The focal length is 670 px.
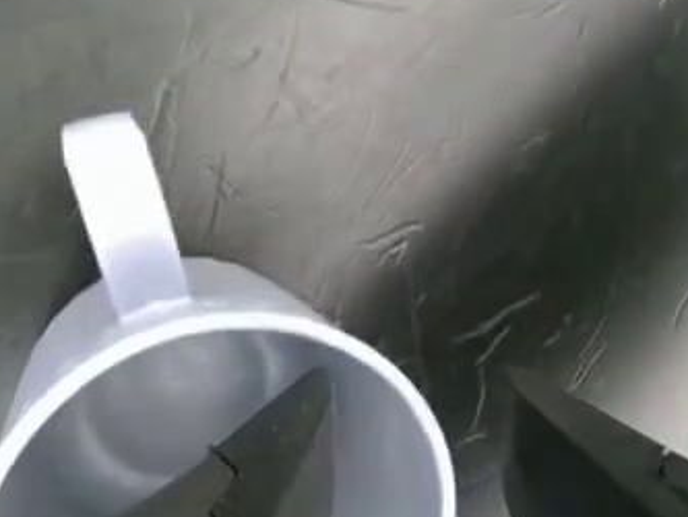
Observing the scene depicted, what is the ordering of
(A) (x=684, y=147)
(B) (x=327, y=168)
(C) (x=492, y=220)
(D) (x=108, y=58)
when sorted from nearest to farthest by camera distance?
(D) (x=108, y=58) → (B) (x=327, y=168) → (C) (x=492, y=220) → (A) (x=684, y=147)

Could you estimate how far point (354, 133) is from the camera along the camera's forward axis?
0.683 ft

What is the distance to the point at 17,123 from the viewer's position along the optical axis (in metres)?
0.175

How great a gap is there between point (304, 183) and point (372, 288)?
4.2 centimetres

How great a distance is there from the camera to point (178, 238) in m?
0.196

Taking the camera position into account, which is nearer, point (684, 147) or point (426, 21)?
point (426, 21)

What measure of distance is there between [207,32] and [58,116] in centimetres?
4.7

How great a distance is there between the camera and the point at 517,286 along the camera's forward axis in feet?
0.785

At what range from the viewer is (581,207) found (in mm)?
243

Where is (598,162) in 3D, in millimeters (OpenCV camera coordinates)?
(92, -35, 242)

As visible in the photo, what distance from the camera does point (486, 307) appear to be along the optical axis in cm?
23.6

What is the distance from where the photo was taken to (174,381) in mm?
174

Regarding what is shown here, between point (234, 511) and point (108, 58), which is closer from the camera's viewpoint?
point (234, 511)

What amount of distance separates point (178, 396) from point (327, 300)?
6.0cm

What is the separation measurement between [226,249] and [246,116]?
3.9 centimetres

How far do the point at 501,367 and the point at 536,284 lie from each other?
3.3 centimetres

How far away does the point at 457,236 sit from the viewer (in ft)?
0.744

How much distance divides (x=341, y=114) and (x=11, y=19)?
0.304 feet

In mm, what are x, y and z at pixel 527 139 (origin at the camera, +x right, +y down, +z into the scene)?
(63, -41, 230)

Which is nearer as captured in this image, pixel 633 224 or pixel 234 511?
pixel 234 511

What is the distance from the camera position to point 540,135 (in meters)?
0.232

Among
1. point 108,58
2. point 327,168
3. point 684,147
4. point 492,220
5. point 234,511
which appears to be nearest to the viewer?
point 234,511

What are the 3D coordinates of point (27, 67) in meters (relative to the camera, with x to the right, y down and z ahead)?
(-0.082, -0.050, 0.174)
